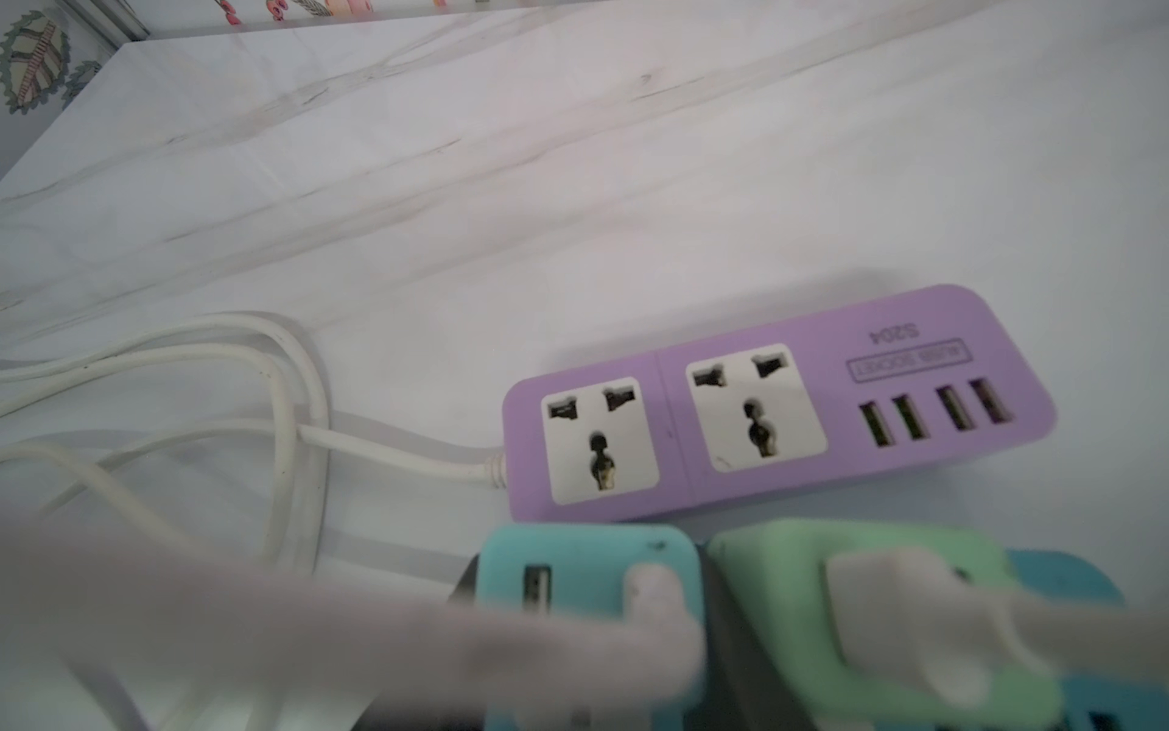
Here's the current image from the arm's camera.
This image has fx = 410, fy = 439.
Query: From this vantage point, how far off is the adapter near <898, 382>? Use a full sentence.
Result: The camera sees the adapter near <898, 382> at a depth of 11.6 cm.
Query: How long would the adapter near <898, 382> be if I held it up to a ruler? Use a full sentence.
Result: The true length of the adapter near <898, 382>, not its pixel size, is 14.9 cm.
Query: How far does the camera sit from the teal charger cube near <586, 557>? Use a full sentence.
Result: The distance between the lens and the teal charger cube near <586, 557> is 7.4 cm.
